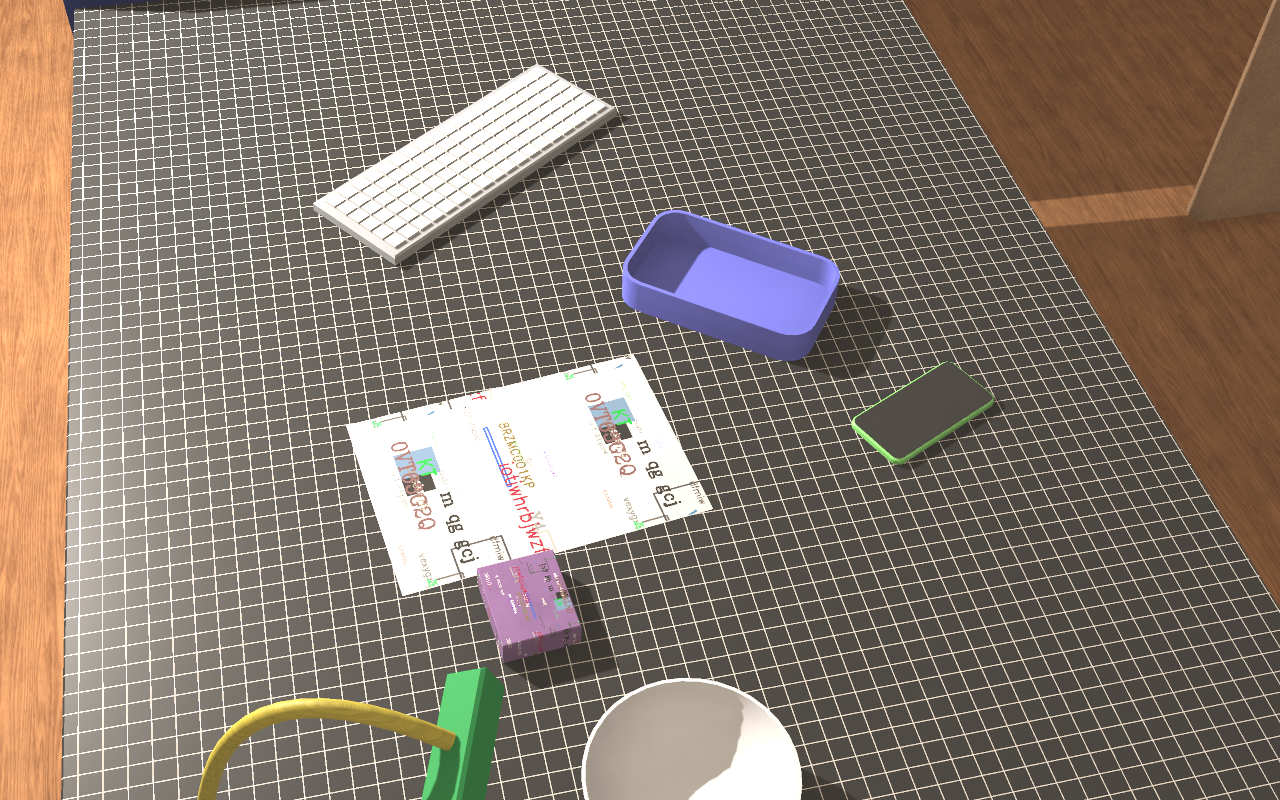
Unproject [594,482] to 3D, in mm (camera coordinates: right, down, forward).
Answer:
(-43, 78, 1414)

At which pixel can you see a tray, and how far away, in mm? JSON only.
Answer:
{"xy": [730, 284], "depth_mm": 1599}

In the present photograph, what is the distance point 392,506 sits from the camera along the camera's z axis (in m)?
1.385

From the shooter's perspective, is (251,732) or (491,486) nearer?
(251,732)

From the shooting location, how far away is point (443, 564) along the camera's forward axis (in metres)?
1.344

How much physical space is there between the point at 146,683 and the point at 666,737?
0.436 m

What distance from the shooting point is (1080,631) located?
132.6 centimetres

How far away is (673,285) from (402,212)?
12.12 inches

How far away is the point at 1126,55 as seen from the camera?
2.964m

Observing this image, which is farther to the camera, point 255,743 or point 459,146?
point 459,146

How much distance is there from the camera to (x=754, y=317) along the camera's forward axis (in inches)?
61.71

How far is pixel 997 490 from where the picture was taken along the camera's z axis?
142.9 cm

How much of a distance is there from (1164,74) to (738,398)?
1.819 meters

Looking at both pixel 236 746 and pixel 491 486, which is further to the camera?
pixel 491 486

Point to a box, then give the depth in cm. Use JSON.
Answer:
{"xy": [528, 605], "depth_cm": 128.7}

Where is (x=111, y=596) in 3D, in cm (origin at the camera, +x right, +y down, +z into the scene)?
(-46.0, 17.1, 130.7)

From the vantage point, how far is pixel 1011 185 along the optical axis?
1735mm

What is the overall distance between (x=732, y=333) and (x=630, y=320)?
109 millimetres

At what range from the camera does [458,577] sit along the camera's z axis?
52.57 inches
